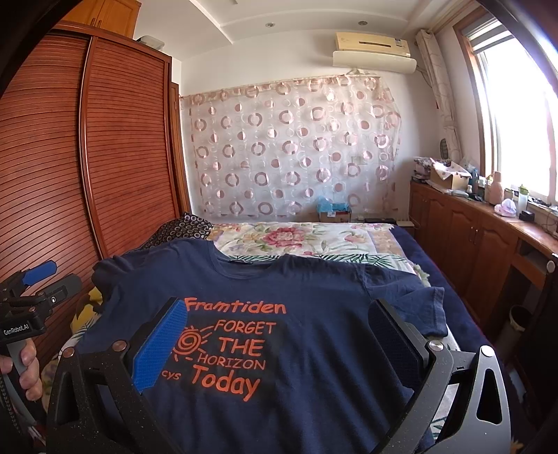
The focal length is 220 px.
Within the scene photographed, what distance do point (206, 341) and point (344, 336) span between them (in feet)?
0.659

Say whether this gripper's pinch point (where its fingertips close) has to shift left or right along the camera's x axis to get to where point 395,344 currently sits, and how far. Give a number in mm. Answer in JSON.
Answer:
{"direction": "right", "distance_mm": 50}

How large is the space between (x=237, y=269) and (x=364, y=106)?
2.032 meters

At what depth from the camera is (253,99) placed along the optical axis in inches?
72.77

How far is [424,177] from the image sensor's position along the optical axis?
1.637 meters

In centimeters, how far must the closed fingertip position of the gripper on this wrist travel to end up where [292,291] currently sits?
27.1

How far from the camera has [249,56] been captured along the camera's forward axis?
167.3cm

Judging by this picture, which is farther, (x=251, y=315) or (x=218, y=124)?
(x=218, y=124)

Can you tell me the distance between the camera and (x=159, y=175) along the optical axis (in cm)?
117.3

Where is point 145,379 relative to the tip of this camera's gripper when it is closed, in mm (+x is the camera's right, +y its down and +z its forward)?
(-55, 21, -68)

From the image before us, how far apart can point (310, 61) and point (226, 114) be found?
103.3cm

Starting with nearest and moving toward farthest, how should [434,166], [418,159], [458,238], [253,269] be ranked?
[253,269]
[458,238]
[434,166]
[418,159]

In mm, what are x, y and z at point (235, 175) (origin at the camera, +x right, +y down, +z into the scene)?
(-448, -664, 2177)

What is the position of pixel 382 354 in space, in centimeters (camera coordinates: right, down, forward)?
(13.3, 14.9, 22.8)

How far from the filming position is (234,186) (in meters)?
2.224

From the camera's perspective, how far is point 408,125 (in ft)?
5.513

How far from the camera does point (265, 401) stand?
0.189 metres

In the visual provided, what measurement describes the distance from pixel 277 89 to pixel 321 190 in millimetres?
1135

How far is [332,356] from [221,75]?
2537 millimetres

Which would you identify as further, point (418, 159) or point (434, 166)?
point (418, 159)

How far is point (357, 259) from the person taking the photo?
490 mm

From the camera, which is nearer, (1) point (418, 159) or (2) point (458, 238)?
(2) point (458, 238)

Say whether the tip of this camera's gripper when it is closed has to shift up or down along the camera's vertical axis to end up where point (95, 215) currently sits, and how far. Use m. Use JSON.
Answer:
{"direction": "up", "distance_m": 0.137}

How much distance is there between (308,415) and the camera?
169 millimetres

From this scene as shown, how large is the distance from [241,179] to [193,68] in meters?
1.527

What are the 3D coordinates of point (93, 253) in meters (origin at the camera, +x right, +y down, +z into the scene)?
(-0.837, 0.065, 0.714)

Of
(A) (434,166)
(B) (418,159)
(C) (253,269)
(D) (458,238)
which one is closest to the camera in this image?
(C) (253,269)
